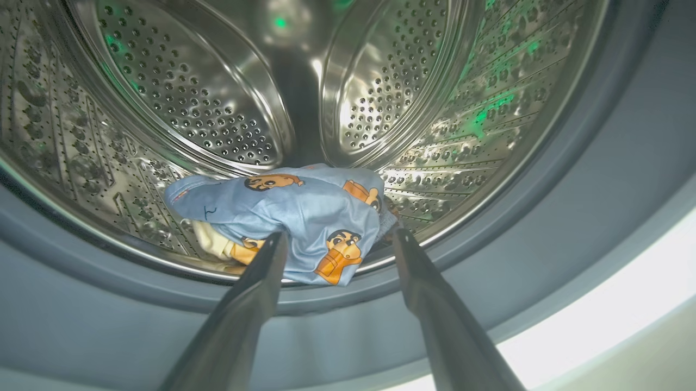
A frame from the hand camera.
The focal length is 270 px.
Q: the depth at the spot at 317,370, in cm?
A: roughly 15.8 cm
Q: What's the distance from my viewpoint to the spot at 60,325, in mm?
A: roughly 106 mm
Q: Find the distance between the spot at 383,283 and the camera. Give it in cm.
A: roughly 19.1 cm
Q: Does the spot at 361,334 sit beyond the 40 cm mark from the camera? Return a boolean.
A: false
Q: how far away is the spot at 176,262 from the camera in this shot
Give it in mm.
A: roughly 178 mm
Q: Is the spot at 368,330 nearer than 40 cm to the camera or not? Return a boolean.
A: true
